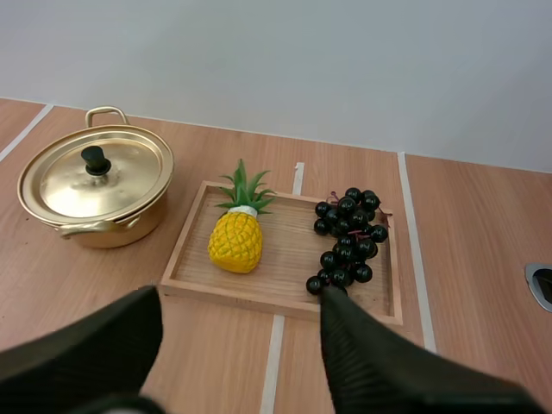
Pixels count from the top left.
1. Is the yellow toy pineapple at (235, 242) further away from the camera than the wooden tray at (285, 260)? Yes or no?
No.
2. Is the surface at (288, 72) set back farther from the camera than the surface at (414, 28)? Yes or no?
Yes.
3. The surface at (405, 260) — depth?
About 42.4 cm.
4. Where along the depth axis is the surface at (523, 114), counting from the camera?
About 47.6 cm.
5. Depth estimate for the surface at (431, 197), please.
About 49.8 cm.
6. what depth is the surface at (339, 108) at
About 51.1 cm.
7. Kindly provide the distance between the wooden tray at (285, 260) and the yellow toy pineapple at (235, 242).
About 8.0 cm.
